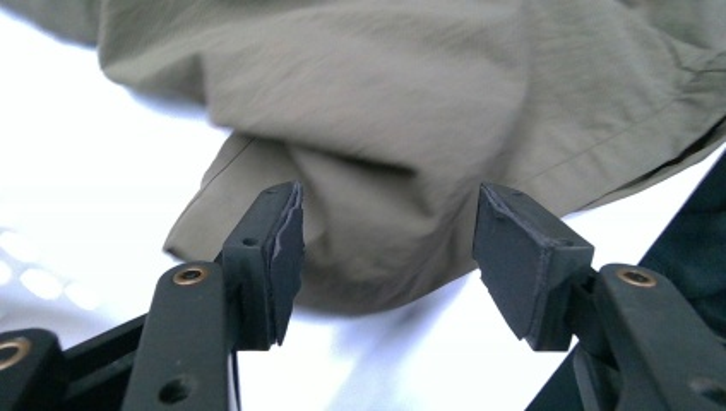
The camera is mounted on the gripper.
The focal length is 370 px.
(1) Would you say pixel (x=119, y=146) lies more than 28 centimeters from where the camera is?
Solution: no
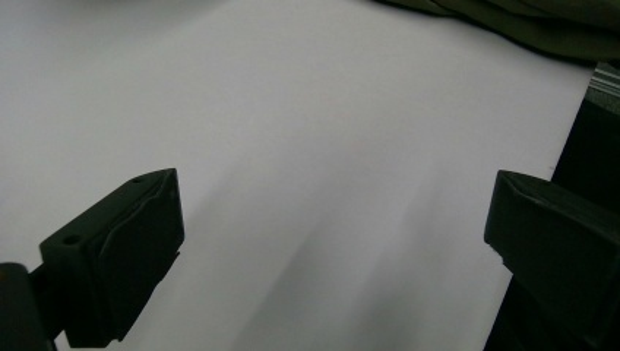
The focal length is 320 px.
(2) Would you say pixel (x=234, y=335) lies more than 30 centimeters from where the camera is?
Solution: no
